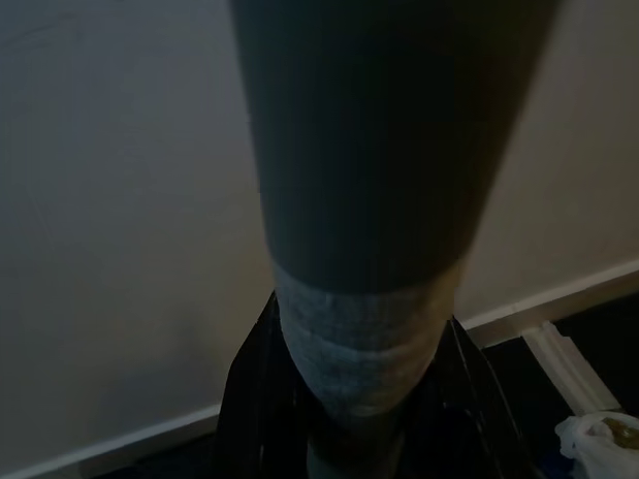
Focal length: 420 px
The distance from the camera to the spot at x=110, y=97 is 32cm.
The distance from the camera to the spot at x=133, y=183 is 37cm.
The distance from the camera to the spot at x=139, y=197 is 39cm.
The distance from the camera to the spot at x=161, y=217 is 40cm.
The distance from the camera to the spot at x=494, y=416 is 6cm.
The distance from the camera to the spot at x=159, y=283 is 46cm.
